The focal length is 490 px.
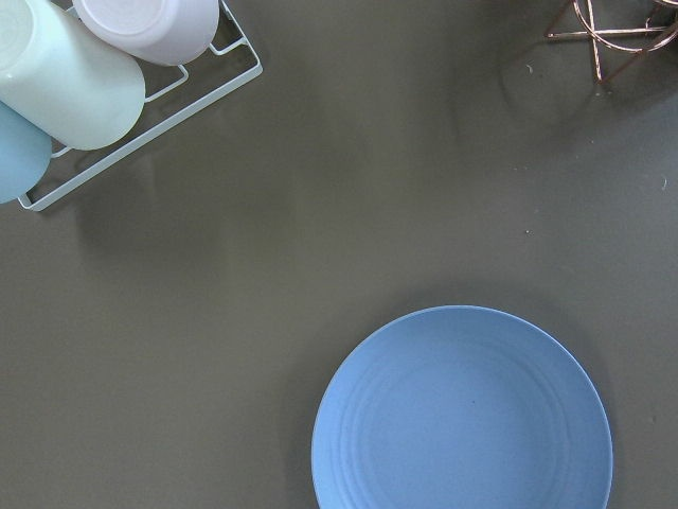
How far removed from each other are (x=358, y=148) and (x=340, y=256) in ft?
0.299

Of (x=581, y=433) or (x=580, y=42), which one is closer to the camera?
(x=581, y=433)

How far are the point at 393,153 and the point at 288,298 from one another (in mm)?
149

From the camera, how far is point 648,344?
39.9cm

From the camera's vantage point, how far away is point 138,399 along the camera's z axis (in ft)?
1.317

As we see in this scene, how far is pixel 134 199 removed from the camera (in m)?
0.414

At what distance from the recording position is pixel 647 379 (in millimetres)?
398

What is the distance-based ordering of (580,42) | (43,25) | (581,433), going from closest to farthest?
(43,25) < (581,433) < (580,42)

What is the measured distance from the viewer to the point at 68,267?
0.411 metres

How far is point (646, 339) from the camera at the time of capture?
1.310 feet

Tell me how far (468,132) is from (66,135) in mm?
300

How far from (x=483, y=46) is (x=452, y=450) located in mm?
336

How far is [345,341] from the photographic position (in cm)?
40.4

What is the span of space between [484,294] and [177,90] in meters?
0.309

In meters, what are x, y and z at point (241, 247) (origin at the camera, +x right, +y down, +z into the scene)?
(-0.082, -0.008, 0.409)

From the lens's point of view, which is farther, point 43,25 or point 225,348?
point 225,348

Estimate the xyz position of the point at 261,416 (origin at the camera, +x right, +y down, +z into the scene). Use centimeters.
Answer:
(-6.4, 12.9, 40.0)

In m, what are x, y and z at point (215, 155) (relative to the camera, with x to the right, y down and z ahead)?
(-0.104, -0.086, 0.415)

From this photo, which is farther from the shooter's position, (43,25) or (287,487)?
(287,487)

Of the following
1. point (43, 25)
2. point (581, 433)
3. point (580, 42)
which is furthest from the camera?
point (580, 42)

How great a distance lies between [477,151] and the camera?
41.2 centimetres

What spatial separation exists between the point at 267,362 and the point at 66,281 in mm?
181

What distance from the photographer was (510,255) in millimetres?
406
